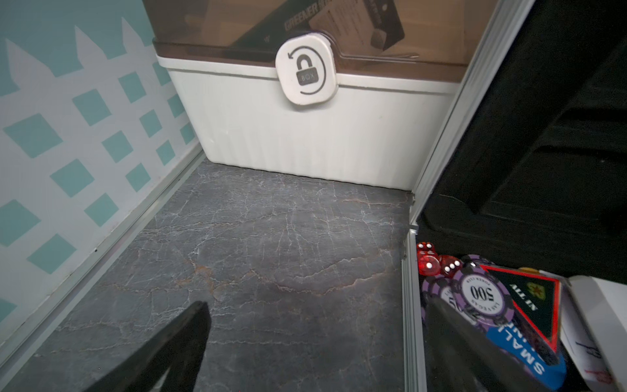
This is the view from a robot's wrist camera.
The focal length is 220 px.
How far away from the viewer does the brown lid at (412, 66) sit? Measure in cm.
17.3 cm

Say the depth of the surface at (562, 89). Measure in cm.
11.3 cm

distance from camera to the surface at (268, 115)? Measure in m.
0.227 m

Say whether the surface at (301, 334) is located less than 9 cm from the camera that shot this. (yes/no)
no

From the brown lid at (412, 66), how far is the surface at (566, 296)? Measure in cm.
21.1 cm

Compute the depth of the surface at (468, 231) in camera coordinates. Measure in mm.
185 mm

